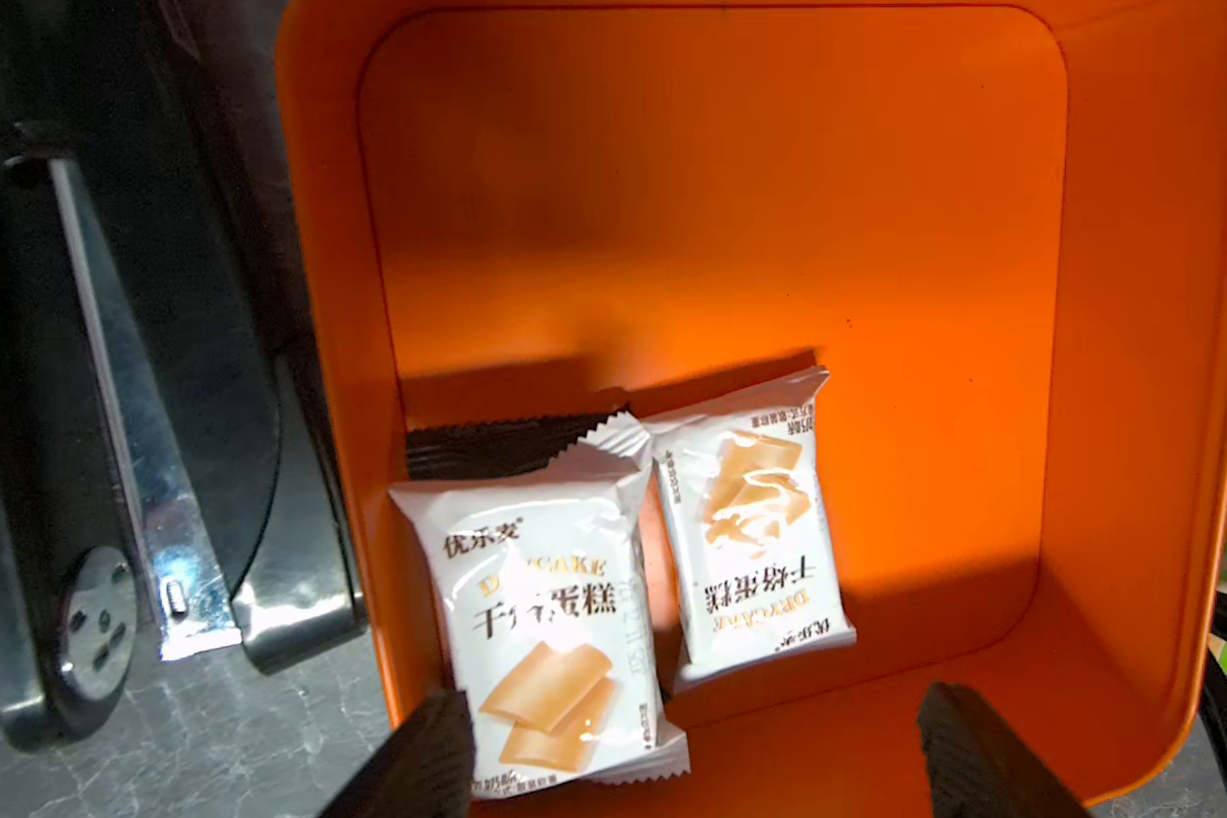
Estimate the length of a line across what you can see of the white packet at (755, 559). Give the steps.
Physical span: about 7.0 cm
Opposite edges: (735, 392), (767, 658)
Apparent span = sqrt((767 - 735)^2 + (658 - 392)^2) = 268 px
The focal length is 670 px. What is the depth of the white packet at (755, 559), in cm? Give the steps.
Distance from the camera = focal length * physical span / apparent span = 670 * 7.0 / 268 = 17.5 cm
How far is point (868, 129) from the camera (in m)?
0.175
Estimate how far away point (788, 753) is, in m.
0.187
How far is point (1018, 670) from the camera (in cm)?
21.0
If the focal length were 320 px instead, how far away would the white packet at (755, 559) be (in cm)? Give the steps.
Distance from the camera = focal length * physical span / apparent span = 320 * 7.0 / 268 = 8.4 cm
